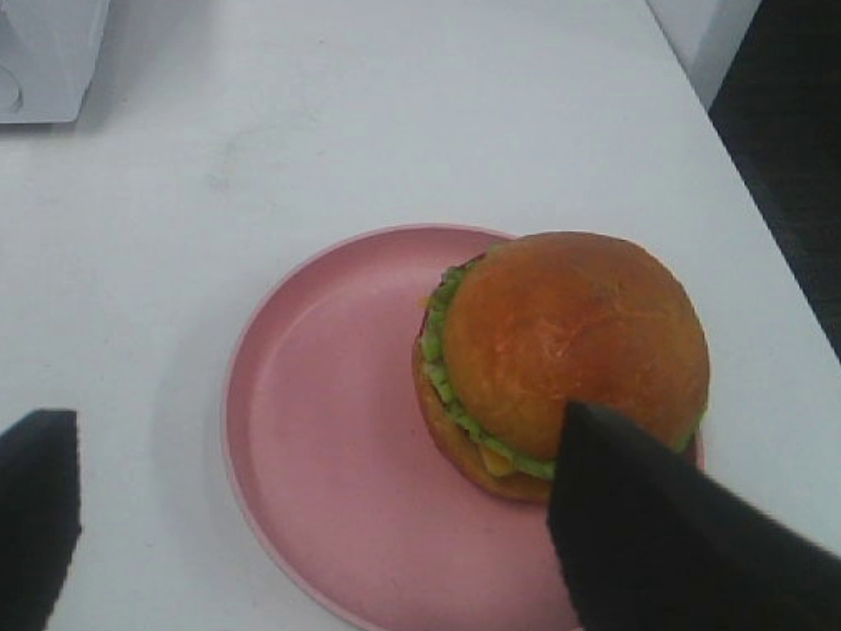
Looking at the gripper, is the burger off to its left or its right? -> right
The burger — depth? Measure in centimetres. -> 30.8
